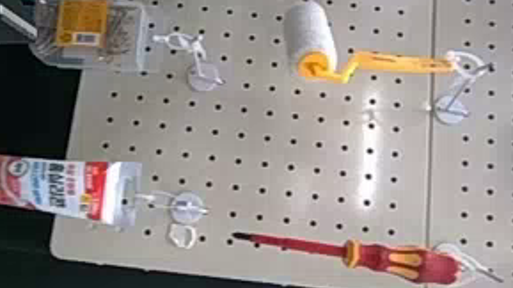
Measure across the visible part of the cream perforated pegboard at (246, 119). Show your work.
Physical size ≈ 39.9 cm
Endpoints: (76, 109), (429, 131)
Size in pixels = √((429 − 76)² + (131 − 109)²) = 354 px
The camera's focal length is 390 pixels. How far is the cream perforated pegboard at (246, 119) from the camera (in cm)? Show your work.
Distance = focal length × physical size ÷ size in pixels = 390 × 39.9 ÷ 354 = 44.0 cm
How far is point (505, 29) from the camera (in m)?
0.461
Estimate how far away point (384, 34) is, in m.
0.455
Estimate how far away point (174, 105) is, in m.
0.431
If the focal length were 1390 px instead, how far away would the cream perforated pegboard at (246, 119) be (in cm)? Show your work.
Distance = focal length × physical size ÷ size in pixels = 1390 × 39.9 ÷ 354 = 156.7 cm
